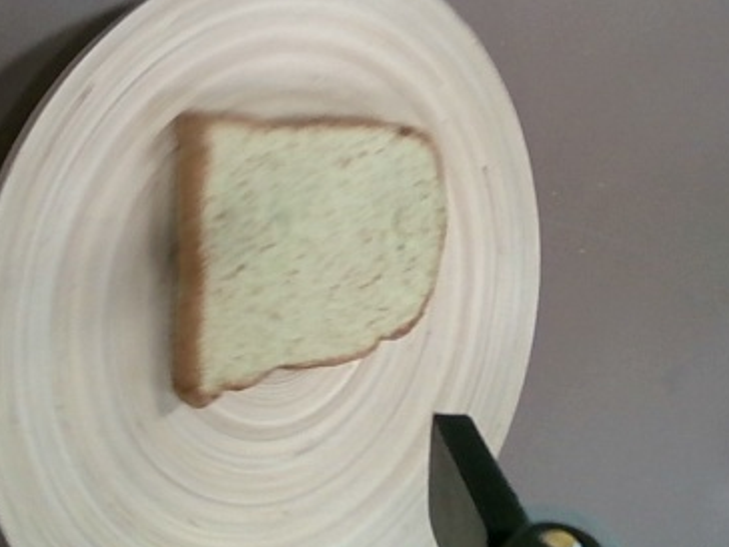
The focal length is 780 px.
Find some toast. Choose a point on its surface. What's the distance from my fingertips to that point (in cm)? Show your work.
Where the fingertips would meet: at (201, 460), depth ≈ 16.4 cm
Toast: at (305, 251), depth ≈ 33.9 cm
Ahead = object depth - fingertip depth = 33.9 - 16.4 = 17.5 cm
Right of the fingertips ≈ 3.4 cm
Down from the fingertips ≈ -2.5 cm
Straight-line distance = sqrt(ahead^2 + right^2 + down^2) = sqrt(17.5^2 + 3.4^2 + (-2.5)^2) = 18.0 cm
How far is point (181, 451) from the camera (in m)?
0.326
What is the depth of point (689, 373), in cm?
62.3
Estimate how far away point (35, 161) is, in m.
0.262
